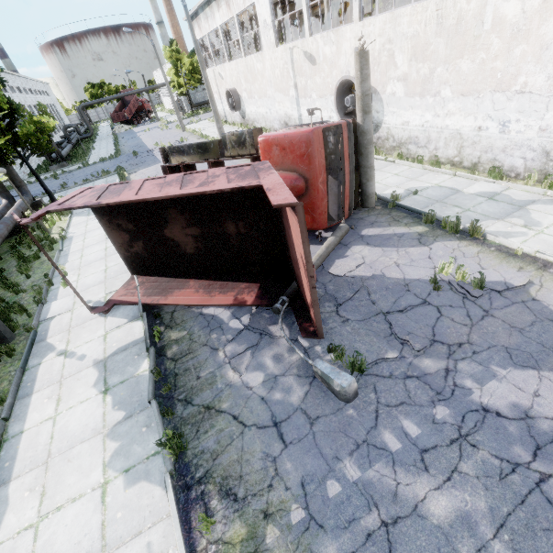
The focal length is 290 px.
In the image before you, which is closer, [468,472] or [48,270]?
[468,472]

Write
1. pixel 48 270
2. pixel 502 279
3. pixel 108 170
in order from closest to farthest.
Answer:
pixel 502 279
pixel 48 270
pixel 108 170

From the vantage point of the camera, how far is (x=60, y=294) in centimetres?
1005

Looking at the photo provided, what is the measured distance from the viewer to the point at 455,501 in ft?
12.3

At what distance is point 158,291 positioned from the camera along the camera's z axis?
877 centimetres

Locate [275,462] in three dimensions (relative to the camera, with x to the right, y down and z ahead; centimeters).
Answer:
(-1, 288, 452)

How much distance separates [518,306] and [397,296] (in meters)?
2.25

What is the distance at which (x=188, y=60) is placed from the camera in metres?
45.1

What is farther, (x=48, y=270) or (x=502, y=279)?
(x=48, y=270)

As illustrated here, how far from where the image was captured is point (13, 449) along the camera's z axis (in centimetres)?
562

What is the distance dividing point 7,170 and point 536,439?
25.7 metres

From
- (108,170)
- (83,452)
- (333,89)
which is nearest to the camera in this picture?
(83,452)

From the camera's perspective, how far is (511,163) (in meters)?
9.98

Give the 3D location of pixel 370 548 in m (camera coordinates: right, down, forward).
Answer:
(1.15, 3.31, 3.55)

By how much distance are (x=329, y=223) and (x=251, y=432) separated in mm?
7290

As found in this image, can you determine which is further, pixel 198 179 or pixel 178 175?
pixel 178 175

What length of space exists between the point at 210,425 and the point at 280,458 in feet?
4.62

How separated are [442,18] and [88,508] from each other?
16.0 metres

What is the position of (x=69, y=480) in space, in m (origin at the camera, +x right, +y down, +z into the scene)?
(-3.50, 3.44, 4.92)

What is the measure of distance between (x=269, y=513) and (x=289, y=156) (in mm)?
7780

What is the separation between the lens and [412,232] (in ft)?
28.7

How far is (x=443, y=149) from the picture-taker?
11929 millimetres

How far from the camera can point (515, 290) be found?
20.5 ft
